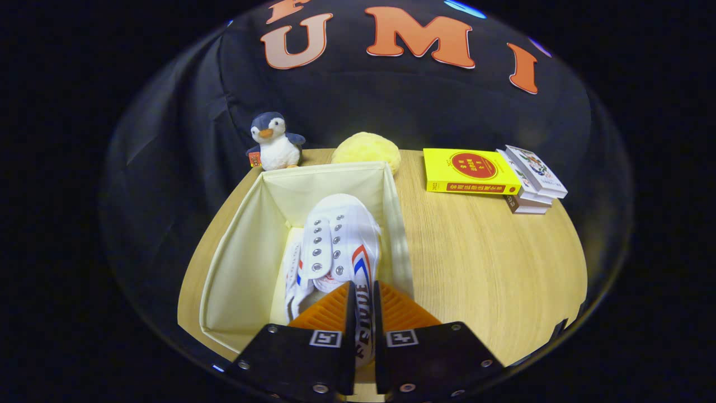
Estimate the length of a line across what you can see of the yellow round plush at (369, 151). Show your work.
True size ~ 14.7 cm
Opposite edges: (338, 145), (400, 157)
Size in the image = sqrt((400 - 338)**2 + (157 - 145)**2) = 63 px
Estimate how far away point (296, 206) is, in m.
0.30
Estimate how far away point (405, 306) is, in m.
0.10
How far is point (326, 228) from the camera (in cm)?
18.8
